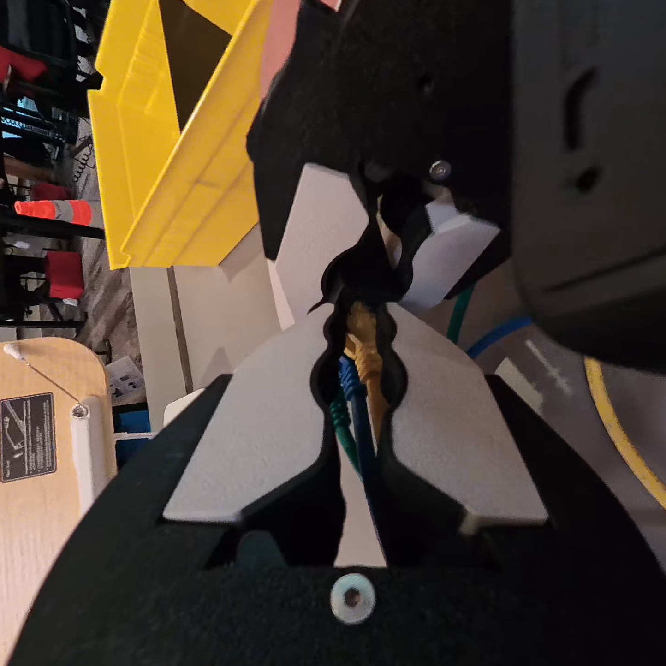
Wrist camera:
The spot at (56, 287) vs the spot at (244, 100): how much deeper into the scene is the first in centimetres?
~365.4 cm

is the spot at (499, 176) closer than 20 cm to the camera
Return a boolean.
true

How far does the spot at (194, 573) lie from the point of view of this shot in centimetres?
~5.6 cm

